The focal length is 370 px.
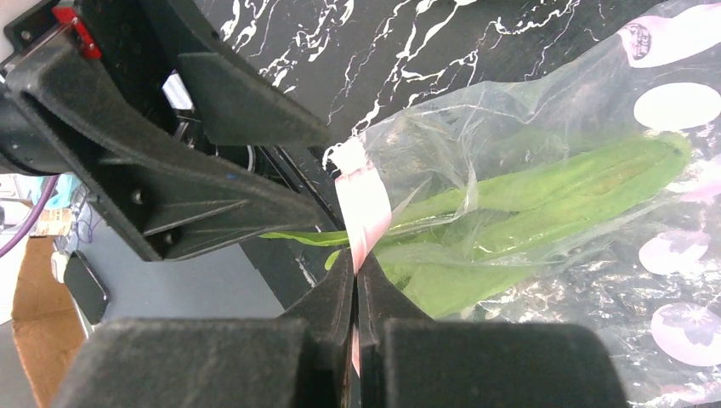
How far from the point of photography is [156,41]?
18.0cm

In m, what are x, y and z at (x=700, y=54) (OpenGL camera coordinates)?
(0.212, 0.096, -0.229)

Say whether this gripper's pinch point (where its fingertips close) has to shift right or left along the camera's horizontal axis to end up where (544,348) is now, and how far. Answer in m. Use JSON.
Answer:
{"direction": "right", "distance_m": 0.018}

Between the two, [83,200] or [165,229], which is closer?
[165,229]

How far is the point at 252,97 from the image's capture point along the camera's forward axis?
8.01 inches

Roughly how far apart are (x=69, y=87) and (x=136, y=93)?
0.05 meters

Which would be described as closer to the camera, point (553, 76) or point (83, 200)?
point (553, 76)

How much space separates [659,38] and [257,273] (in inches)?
16.80

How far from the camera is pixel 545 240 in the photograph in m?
0.23

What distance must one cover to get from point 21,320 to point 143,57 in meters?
1.26

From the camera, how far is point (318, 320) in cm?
7.9

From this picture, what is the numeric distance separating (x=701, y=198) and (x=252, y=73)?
10.88 inches

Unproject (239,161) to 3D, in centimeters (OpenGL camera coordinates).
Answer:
(-14.0, 5.4, -42.4)

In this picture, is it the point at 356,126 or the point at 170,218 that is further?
the point at 356,126

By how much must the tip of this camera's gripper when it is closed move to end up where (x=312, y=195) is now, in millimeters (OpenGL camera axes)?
(-52, 32, -256)

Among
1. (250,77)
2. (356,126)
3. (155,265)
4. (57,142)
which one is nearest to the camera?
(57,142)

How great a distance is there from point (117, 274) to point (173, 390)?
2.417ft

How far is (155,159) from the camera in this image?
135 mm

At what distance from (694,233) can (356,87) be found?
291 mm

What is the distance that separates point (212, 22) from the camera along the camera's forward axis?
50.1 centimetres

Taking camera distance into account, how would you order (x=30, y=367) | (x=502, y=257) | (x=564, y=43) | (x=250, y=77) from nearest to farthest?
(x=250, y=77) → (x=502, y=257) → (x=564, y=43) → (x=30, y=367)

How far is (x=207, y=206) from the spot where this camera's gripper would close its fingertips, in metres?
0.07

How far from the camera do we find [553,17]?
27.7 centimetres

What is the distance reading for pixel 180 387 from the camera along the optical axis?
3.1cm

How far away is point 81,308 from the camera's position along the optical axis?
0.68 meters

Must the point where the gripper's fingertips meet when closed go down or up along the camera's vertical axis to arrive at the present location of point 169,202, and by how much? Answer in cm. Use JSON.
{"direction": "up", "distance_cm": 2.1}

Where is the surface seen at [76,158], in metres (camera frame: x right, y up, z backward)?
(-0.098, 0.017, -0.125)
